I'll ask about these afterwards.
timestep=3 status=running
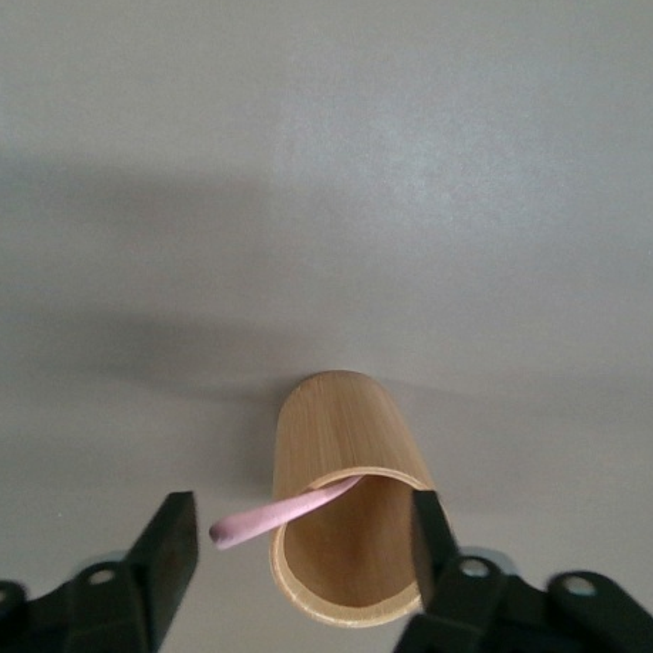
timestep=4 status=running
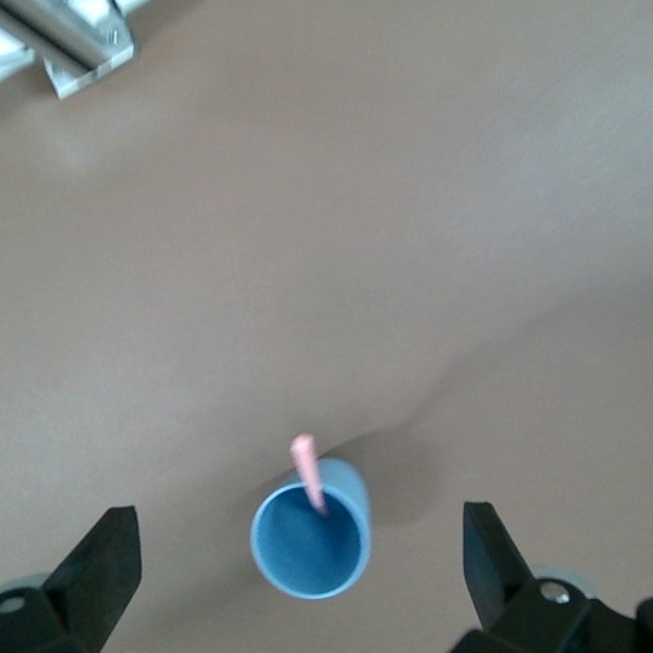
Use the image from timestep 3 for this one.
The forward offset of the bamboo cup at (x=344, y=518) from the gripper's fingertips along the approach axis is 5.8 inches.
